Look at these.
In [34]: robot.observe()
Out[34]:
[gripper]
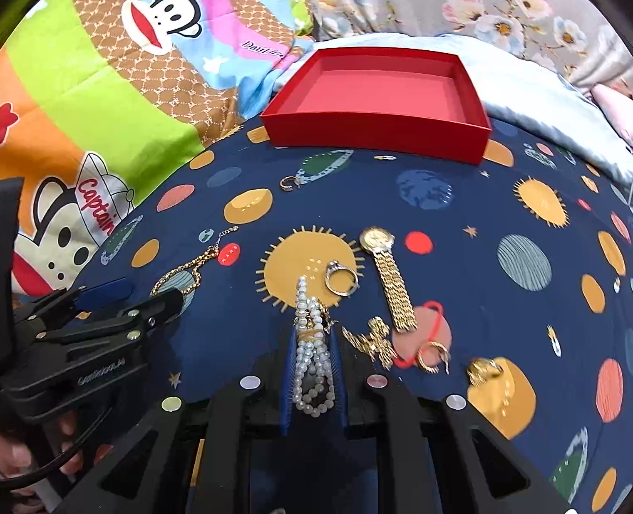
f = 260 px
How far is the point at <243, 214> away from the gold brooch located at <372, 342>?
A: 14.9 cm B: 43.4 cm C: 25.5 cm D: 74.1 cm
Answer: A: 14.9 cm
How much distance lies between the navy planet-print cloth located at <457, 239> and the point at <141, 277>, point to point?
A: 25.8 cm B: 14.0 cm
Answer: A: 25.8 cm
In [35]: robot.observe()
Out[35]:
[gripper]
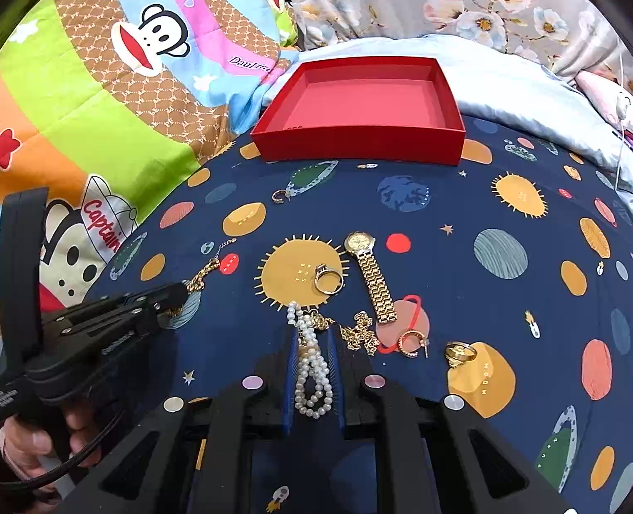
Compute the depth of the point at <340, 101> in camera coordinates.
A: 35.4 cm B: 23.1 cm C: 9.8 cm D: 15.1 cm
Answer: A: 35.4 cm
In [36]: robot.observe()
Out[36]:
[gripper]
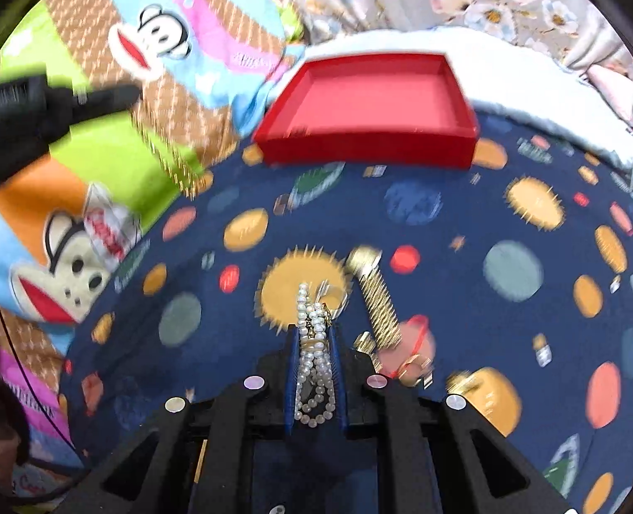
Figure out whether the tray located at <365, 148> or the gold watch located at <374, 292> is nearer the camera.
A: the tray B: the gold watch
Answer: B: the gold watch
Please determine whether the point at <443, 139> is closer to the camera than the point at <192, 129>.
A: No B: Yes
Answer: B: Yes
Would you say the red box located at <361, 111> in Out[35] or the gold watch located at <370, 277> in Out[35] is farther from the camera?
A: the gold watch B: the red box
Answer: B: the red box
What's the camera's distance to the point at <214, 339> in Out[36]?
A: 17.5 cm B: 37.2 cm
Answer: A: 17.5 cm
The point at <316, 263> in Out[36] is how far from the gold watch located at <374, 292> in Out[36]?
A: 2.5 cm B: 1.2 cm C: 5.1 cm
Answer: C: 5.1 cm
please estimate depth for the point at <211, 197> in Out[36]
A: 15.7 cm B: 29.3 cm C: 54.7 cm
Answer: B: 29.3 cm
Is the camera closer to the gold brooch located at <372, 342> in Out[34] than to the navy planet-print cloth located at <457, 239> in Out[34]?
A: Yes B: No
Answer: A: Yes
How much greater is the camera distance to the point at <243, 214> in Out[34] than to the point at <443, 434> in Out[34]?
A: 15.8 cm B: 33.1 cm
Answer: A: 15.8 cm
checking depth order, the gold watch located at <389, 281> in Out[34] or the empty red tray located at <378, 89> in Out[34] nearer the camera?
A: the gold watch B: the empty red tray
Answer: A: the gold watch
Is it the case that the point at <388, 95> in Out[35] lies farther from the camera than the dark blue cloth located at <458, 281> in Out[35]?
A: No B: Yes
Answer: B: Yes
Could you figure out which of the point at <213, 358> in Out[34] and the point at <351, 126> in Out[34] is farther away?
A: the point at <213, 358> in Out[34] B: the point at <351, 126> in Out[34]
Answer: B: the point at <351, 126> in Out[34]
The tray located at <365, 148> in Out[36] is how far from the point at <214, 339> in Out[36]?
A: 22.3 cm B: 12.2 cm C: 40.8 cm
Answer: A: 22.3 cm
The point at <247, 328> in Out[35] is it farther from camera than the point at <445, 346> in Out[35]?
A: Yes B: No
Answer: A: Yes
